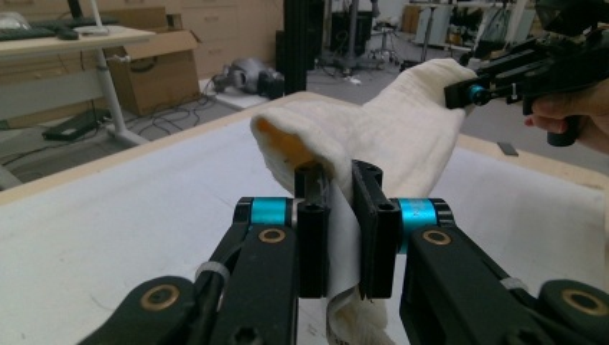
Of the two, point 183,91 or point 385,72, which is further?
point 385,72

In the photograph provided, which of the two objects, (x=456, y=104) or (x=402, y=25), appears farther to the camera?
(x=402, y=25)

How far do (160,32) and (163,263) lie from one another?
96.20 inches

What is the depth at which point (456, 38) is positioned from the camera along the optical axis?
3.626 m

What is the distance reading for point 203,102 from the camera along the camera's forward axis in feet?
8.319

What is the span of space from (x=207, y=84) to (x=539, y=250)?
2778 mm

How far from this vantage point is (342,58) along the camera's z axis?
3558 millimetres

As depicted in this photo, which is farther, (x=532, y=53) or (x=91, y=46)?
(x=91, y=46)

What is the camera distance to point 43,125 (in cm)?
207.2

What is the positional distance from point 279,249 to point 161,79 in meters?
2.521

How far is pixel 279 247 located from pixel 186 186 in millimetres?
340

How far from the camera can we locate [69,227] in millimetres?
311

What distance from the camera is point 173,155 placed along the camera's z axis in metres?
0.440

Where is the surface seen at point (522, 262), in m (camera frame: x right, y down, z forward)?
(0.201, 0.083, 0.286)

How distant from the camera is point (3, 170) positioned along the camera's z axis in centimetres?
146.3

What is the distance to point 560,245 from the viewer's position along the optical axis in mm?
307

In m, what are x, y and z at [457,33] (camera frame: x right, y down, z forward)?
(1.776, -1.615, 3.601)
